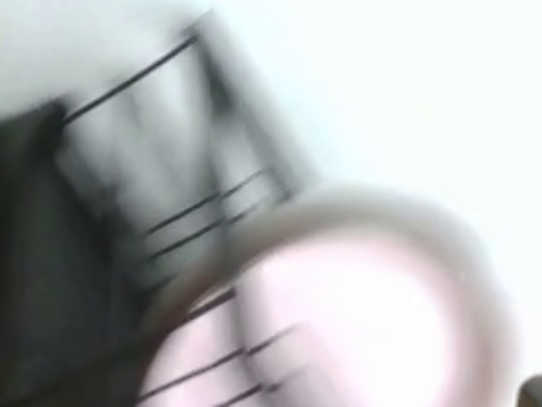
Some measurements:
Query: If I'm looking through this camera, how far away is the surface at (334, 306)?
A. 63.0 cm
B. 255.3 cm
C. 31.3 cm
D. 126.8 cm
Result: A
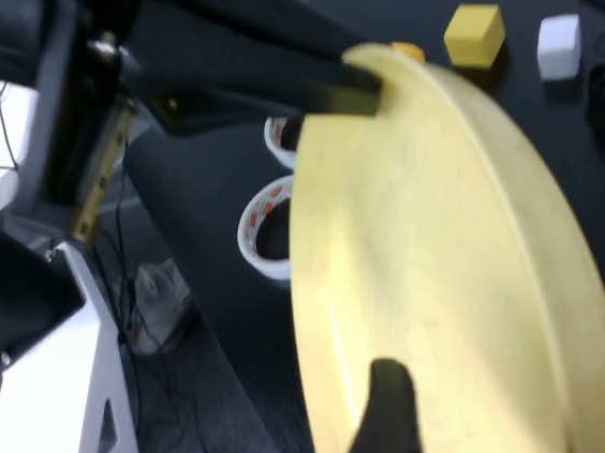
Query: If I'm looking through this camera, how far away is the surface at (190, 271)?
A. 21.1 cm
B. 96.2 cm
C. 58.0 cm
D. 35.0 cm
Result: C
